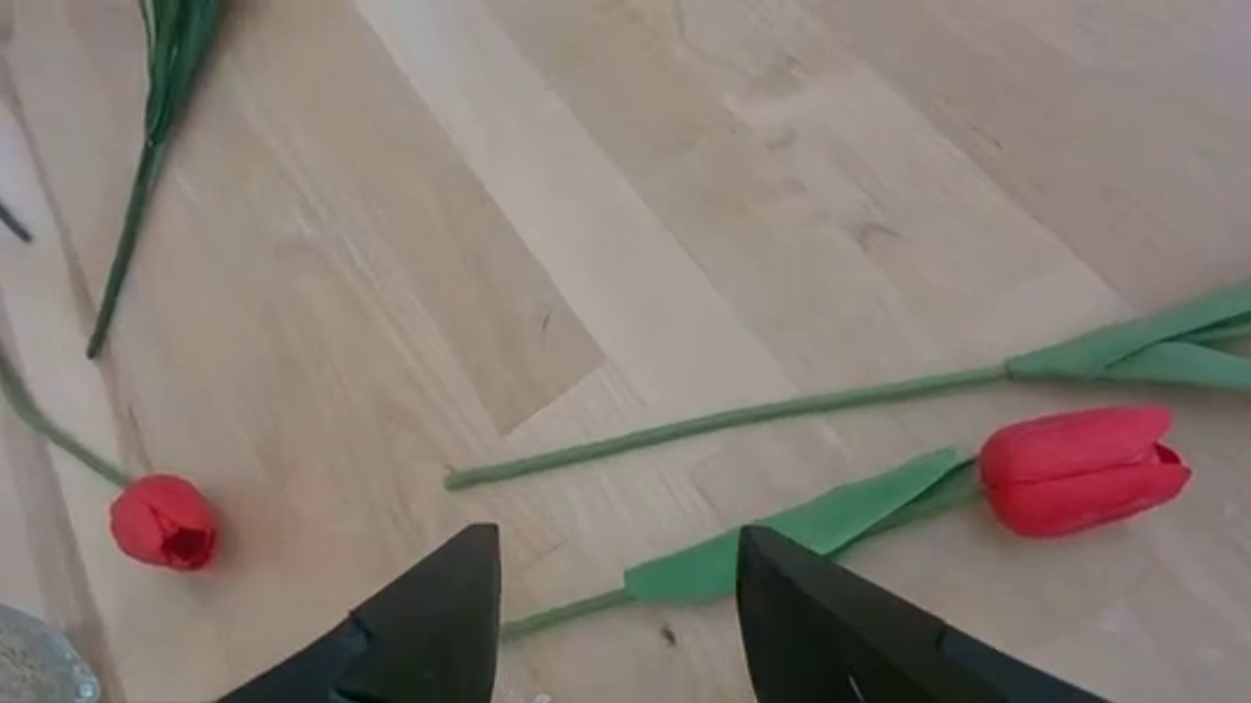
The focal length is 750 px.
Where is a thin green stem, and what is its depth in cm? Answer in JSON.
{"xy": [639, 439], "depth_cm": 26.6}
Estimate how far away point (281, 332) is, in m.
0.326
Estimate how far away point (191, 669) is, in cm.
29.5
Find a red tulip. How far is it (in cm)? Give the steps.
Position in the image: (1078, 467)
Opposite edges: (1068, 414), (1099, 524)
Apparent size = √((1099 − 1068)² + (524 − 414)²) = 114 px
Real size ≈ 3.0 cm
Depth = focal length × real size ÷ apparent size = 750 × 3.0 ÷ 114 = 19.7 cm
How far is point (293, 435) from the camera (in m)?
0.310
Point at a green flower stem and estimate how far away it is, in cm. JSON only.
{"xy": [17, 395], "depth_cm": 36.4}
